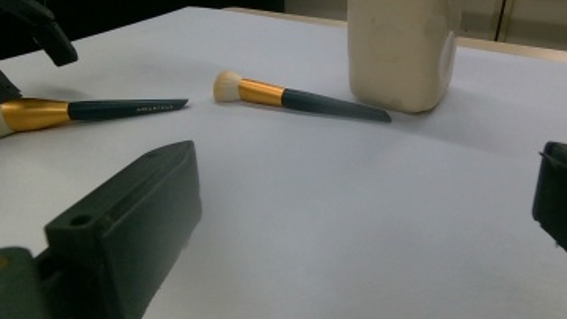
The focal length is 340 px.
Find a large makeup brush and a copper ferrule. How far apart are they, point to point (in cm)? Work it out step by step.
Large makeup brush: at (236, 87), depth ≈ 32.1 cm
Copper ferrule: at (30, 114), depth ≈ 29.1 cm
Gap in the image plane ≈ 17.0 cm
Depth gap = 32.1 - 29.1 = 3.0 cm
Total distance = √(gap in the image plane² + depth gap²) = √(17.0² + 3.0²) = 17.3 cm
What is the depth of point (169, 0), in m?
1.133
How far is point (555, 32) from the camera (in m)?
1.308
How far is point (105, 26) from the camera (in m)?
0.989
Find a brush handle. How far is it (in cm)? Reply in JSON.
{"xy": [300, 101], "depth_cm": 30.5}
